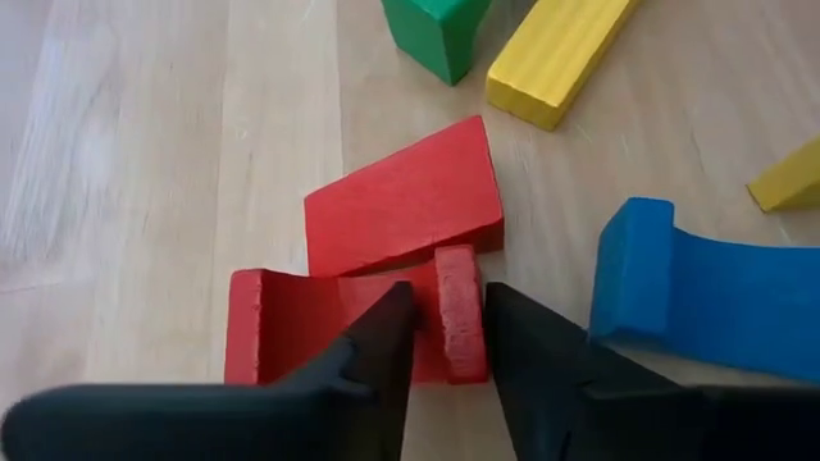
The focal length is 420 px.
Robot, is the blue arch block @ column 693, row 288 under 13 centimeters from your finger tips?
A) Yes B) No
A) Yes
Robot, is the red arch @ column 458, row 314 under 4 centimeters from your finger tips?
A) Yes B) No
A) Yes
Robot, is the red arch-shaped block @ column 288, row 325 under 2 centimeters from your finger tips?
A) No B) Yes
A) No
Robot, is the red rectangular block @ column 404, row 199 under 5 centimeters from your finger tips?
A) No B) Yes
B) Yes
